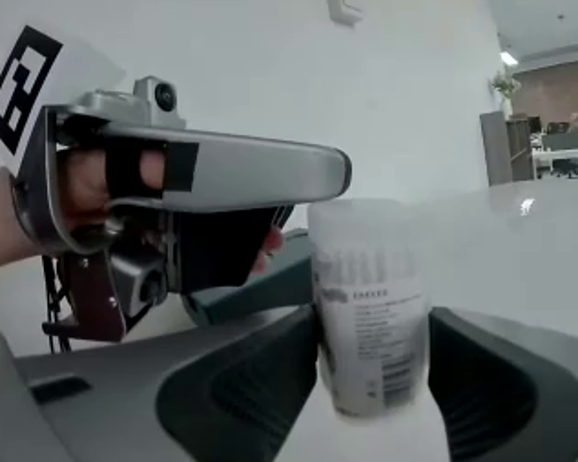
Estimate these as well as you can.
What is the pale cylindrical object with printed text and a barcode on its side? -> A plastic container
In three-dimensional space, how far apart are the cotton swab container at <367, 309> and pixel <321, 52> (inches)? Tell me briefly. -> Roughly 24.6 inches in a straight line.
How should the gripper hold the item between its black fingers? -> Gently and upright, without squeezing too hard
What distance is pixel <352, 143> from the camera at (inches)? Tell me briefly. -> Approximately 24.7 inches.
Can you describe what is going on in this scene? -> A gripper with black fingers is holding a labelled item near a white surface. To the left, a person's hand is operating another gripper device fitted with cameras. A white wall is behind them, and part of an office with a plant is visible at the right.
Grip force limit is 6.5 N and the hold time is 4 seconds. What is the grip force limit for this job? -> 6.5 N
